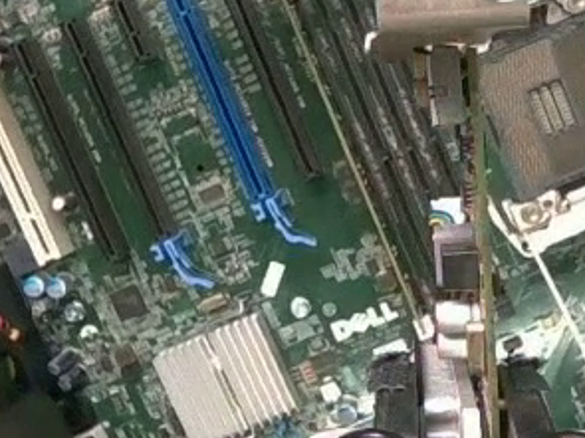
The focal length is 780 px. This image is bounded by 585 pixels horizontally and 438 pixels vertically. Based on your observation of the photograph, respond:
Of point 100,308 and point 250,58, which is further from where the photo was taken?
point 100,308

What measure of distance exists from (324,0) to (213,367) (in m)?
0.146

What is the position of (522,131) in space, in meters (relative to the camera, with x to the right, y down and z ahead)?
(0.089, -0.033, 0.291)

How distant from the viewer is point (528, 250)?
0.299 metres

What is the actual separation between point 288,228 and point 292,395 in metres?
0.066

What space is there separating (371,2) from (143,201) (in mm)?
114

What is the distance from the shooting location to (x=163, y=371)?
313 mm

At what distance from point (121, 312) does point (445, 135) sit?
0.143m

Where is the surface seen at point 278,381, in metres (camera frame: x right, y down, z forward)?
(-0.004, 0.062, 0.311)

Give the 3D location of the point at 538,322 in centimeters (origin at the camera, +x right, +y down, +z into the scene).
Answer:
(9.8, 4.1, 30.4)

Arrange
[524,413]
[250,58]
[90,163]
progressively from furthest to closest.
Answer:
[90,163], [250,58], [524,413]

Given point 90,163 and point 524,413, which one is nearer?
point 524,413

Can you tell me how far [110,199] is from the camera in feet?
1.035

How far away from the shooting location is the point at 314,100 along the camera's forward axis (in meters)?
0.300

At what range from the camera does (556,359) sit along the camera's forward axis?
30.5 centimetres

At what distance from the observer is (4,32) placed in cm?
31.1

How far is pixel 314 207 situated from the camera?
30.7 cm

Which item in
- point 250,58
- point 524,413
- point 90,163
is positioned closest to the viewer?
point 524,413

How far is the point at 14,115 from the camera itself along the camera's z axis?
0.313 metres

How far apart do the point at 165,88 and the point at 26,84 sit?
0.050 metres

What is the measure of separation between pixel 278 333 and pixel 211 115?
8.9 centimetres

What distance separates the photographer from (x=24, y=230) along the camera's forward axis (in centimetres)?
30.6
